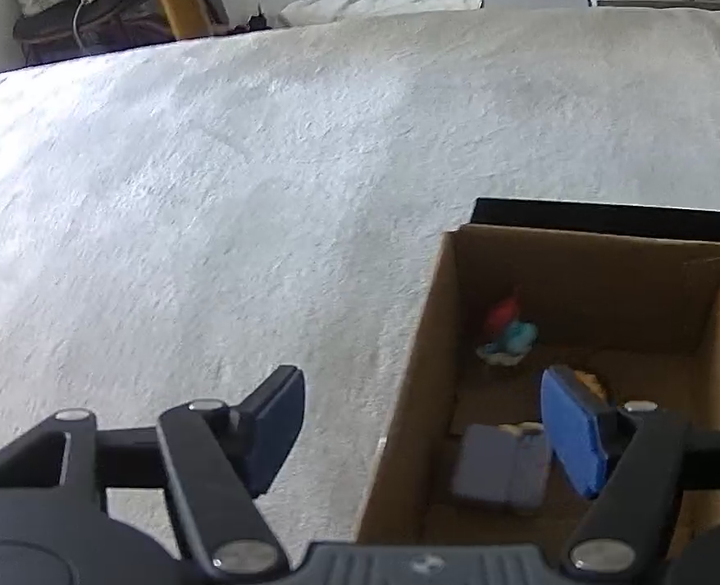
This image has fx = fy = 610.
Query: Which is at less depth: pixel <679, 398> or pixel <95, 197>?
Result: pixel <679, 398>
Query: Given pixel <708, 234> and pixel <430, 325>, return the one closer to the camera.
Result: pixel <430, 325>
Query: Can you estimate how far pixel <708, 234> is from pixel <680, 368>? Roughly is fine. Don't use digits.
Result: eleven centimetres
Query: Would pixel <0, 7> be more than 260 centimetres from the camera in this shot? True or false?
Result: false
